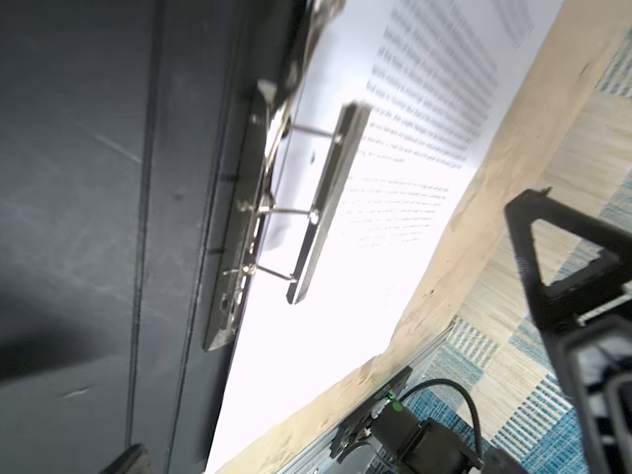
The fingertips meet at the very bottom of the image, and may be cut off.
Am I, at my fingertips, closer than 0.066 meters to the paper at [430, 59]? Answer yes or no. no
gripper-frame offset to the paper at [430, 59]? 0.048 meters right, then 0.106 meters up, then 0.110 meters forward
